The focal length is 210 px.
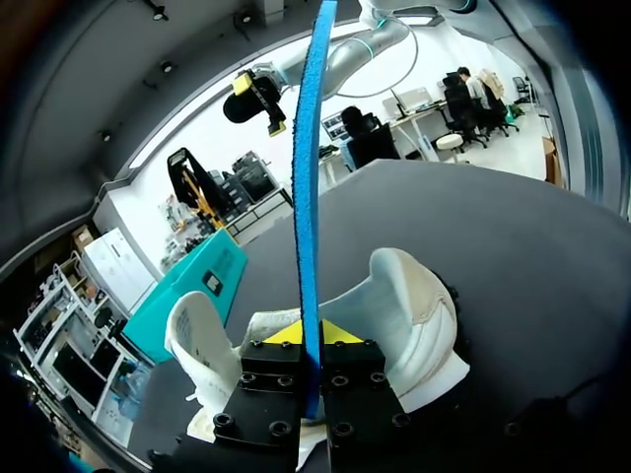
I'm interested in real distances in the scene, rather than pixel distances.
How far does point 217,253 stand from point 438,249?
1.687 feet

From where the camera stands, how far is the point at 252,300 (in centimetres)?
42.1

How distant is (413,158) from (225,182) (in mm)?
3013

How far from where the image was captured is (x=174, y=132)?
241.5cm

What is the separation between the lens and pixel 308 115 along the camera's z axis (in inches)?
2.61

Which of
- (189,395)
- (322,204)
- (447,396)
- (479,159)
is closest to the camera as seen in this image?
(447,396)

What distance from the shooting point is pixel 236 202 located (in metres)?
2.59

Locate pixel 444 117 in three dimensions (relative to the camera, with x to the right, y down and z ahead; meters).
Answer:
(2.106, -2.008, 2.439)

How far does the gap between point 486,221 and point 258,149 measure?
3.00 metres

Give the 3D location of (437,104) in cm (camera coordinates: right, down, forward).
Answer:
(194.0, -215.5, 232.3)

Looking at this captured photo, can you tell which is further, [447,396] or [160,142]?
[160,142]

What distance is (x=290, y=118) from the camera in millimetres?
2613

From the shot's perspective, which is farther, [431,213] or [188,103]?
[188,103]

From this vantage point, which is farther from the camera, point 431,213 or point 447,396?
point 431,213

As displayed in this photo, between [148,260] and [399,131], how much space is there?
14.652 ft

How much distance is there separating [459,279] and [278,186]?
8.600 ft

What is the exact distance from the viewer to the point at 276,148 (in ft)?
9.02

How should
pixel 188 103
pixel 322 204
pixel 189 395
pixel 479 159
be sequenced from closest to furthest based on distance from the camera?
pixel 189 395 → pixel 322 204 → pixel 479 159 → pixel 188 103

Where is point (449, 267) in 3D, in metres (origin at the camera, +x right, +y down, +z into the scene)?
(0.163, 0.031, 0.212)

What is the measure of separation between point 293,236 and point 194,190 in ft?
6.89

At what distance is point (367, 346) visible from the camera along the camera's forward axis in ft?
0.26

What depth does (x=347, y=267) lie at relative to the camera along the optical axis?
337 mm

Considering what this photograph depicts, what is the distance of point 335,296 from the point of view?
29.4cm
